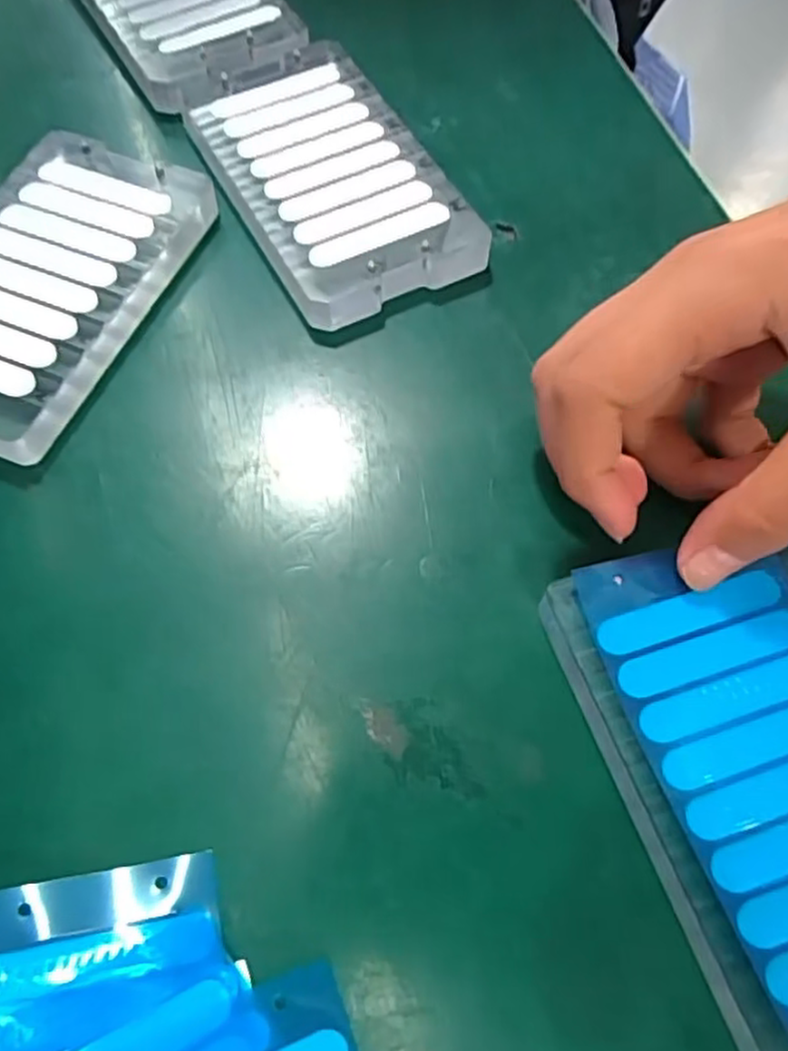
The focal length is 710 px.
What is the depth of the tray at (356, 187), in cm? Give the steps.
Opposite edges: (265, 65), (410, 296)
Physical size ≈ 9.9 cm
Size in pixels = √((410 − 265)² + (296 − 65)²) = 273 px
Distance from the camera = focal length × physical size ÷ size in pixels = 710 × 9.9 ÷ 273 = 25.7 cm
